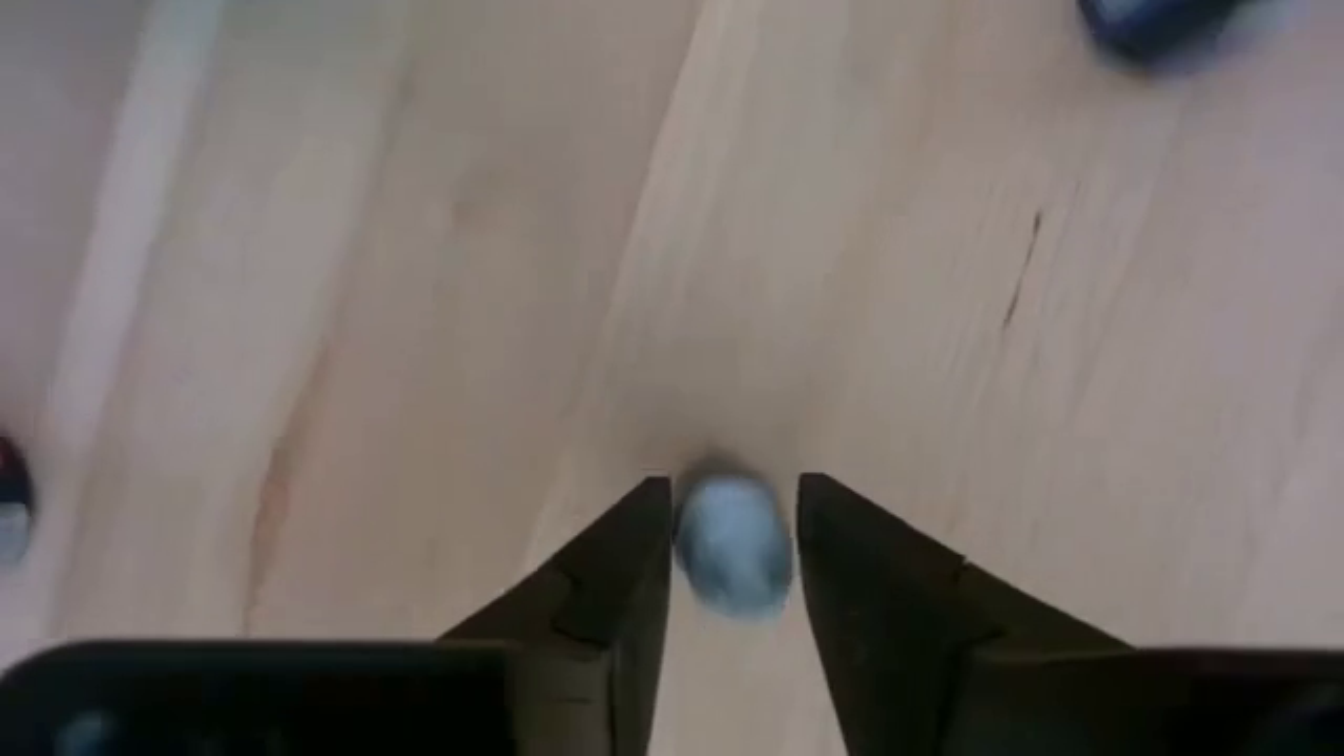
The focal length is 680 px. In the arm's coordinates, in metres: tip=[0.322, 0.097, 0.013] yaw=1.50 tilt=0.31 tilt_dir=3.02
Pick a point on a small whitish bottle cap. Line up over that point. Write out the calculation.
Small whitish bottle cap: pixel (731, 540)
Going straight down, the gripper lands at: (738, 498)
Offset right in the image ≈ -0.001 m
Offset up in the image ≈ -0.006 m
Image right, in the arm's axes = (cos(yaw), sin(yaw)) = (cos(1.50), sin(1.50)) = (0.071, 0.997)
Image up, in the arm's axes = (-sin(yaw), cos(yaw)) = (-0.997, 0.071)
Move = offset right × image right + offset up × image up = -0.001 × (0.071, 0.997) + (-0.006) × (-0.997, 0.071) = (0.006, -0.001) m
New position = tip + move = (0.322, 0.097) + (0.006, -0.001) = (0.328, 0.096) m
Length of the move = √(0.006² + (-0.001)²) = 0.006 m
Lined up before moving (within 0.02 m)? 0.006 < 0.02, so yes
